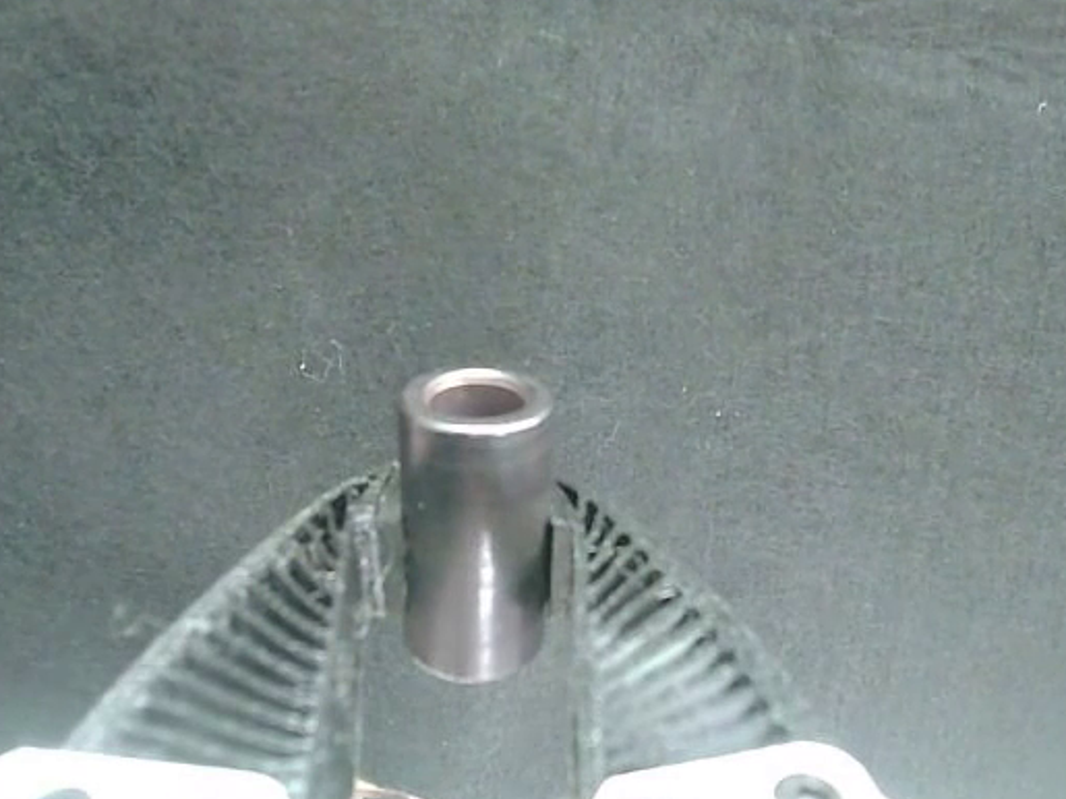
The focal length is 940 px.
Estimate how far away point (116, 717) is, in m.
0.084
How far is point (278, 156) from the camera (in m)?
0.224
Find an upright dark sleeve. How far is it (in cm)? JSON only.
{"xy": [477, 441], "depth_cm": 10.8}
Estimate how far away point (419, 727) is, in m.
0.227
